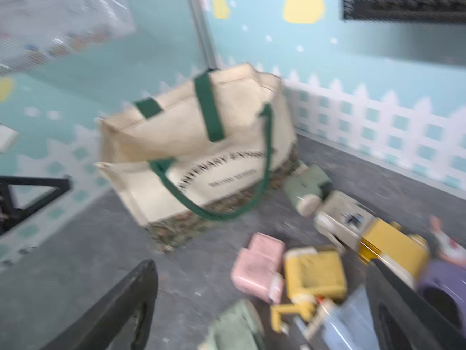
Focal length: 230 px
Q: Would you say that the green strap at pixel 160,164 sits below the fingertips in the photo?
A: No.
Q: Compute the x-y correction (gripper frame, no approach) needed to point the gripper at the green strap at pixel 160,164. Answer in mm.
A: The gripper should go 149 millimetres to the left and 80 millimetres down.
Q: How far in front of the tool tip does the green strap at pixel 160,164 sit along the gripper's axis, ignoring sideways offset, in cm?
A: Close to 22 centimetres.
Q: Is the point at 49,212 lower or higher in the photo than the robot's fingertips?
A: The point at 49,212 is higher in the photo.
